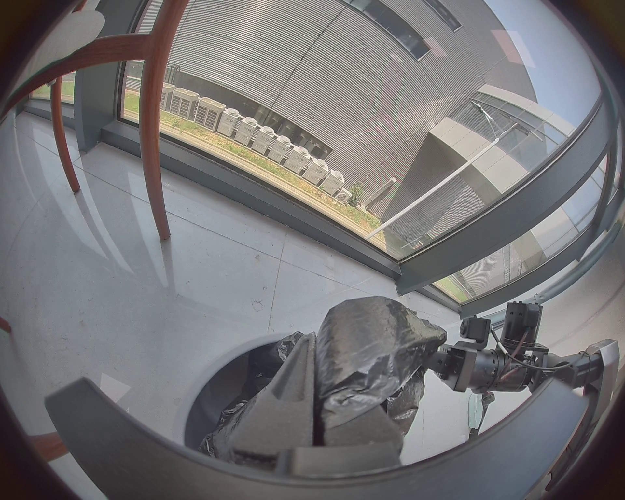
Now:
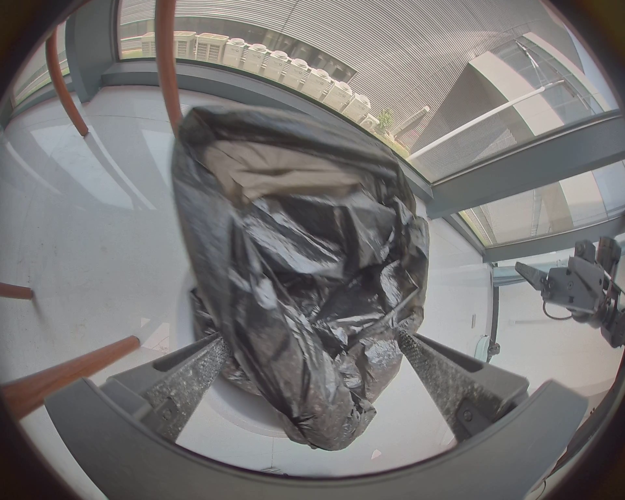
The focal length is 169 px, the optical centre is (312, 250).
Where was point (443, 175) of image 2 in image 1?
[409, 252]
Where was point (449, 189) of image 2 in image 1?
[416, 265]
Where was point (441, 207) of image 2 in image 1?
[411, 282]
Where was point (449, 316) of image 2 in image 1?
[431, 384]
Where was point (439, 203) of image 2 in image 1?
[408, 279]
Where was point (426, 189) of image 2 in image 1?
[394, 268]
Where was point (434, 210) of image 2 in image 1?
[404, 286]
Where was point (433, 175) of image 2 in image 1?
[400, 253]
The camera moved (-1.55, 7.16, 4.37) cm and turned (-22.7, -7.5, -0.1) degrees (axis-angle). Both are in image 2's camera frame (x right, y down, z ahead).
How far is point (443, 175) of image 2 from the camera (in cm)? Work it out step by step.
In image 1: (409, 252)
Lens distortion: too large to triangulate
Depth ≈ 64.6 cm
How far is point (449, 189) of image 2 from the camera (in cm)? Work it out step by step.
In image 1: (416, 265)
Lens distortion: too large to triangulate
Depth ≈ 63.2 cm
